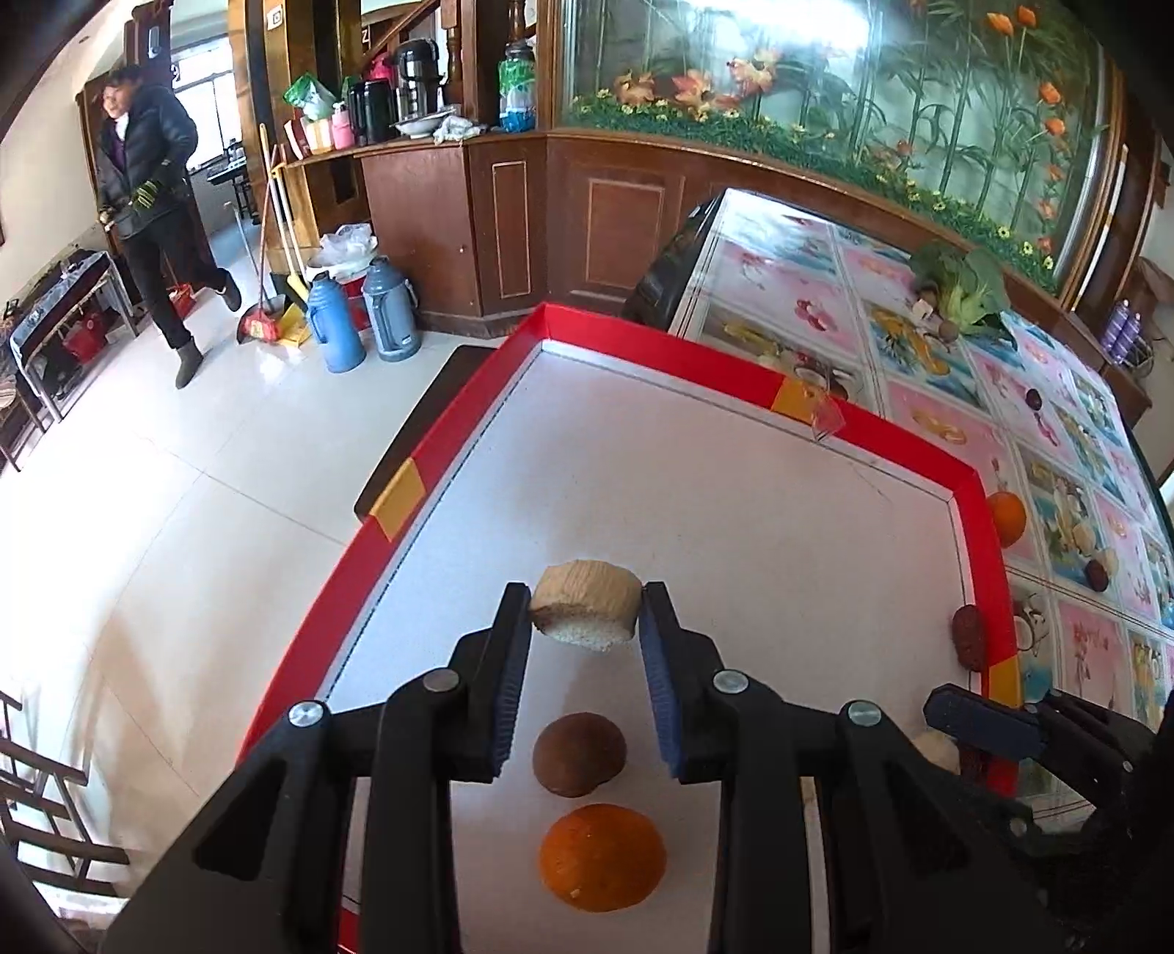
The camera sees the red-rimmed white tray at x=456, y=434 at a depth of 7 inches.
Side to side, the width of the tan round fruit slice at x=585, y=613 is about 1 inch.
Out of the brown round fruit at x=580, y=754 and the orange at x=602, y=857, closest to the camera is the orange.
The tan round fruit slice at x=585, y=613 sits 4 inches from the camera.
